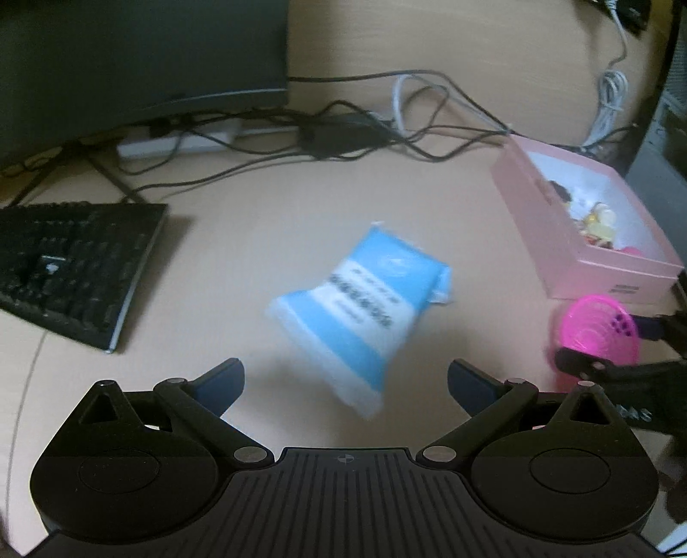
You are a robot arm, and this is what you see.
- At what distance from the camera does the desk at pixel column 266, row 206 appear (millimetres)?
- 268 mm
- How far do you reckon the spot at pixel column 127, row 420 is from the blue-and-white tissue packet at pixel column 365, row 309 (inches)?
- 6.2 in
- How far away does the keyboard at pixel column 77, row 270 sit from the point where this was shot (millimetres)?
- 169 mm
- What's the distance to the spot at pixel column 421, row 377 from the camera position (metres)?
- 0.182 m
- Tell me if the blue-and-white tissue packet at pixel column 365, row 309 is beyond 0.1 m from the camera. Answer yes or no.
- Yes
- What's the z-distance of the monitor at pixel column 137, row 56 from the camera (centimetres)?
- 17.6 cm
